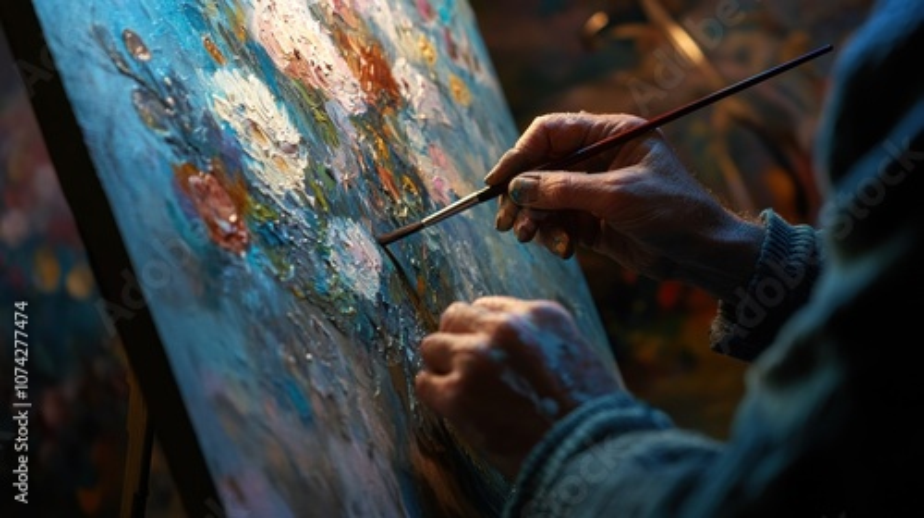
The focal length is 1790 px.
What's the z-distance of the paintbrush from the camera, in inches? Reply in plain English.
The depth at the paintbrush is 40.6 inches.
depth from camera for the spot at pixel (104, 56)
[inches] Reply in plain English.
The camera is separated from the spot at pixel (104, 56) by 33.6 inches.
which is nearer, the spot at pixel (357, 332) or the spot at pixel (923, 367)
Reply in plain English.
Comparing the spot at pixel (357, 332) and the spot at pixel (923, 367), the smaller distance from the camera belongs to the spot at pixel (923, 367).
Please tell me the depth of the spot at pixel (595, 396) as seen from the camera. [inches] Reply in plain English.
The distance between the lens and the spot at pixel (595, 396) is 33.8 inches.
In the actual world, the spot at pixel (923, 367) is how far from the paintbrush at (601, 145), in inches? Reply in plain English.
A string stretched from the spot at pixel (923, 367) to the paintbrush at (601, 145) would measure 11.9 inches.
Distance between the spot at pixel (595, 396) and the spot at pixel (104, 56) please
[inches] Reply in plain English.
The distance separating the spot at pixel (595, 396) and the spot at pixel (104, 56) is roughly 11.2 inches.
